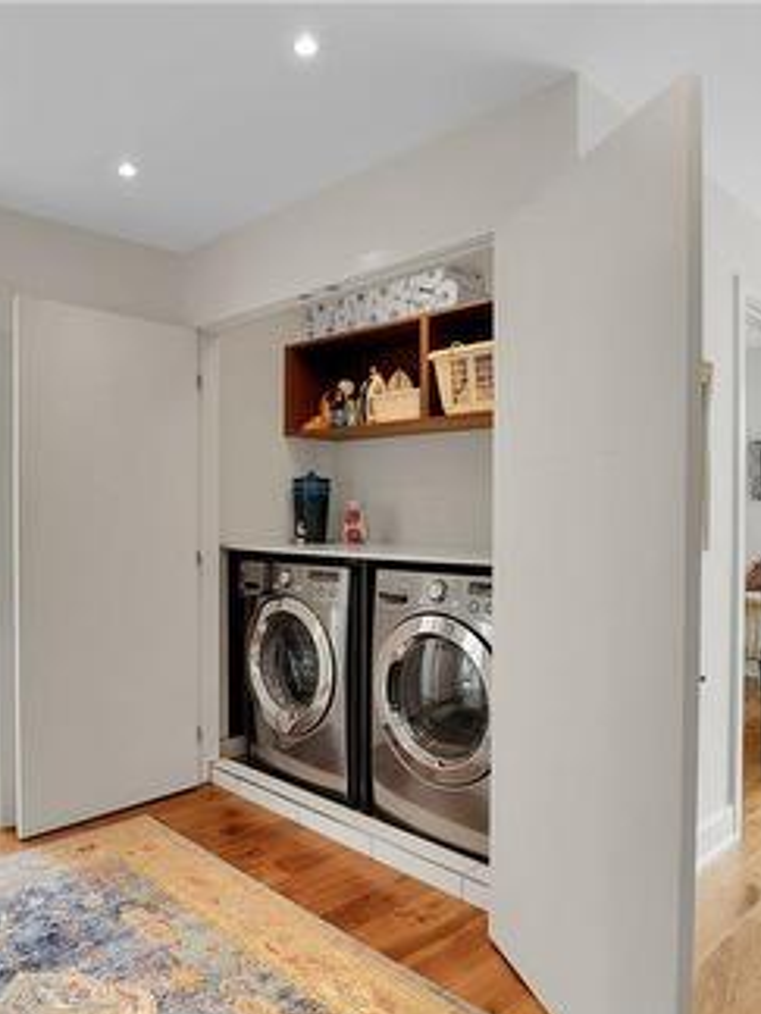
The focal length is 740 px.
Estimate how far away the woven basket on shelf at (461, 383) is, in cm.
279.2
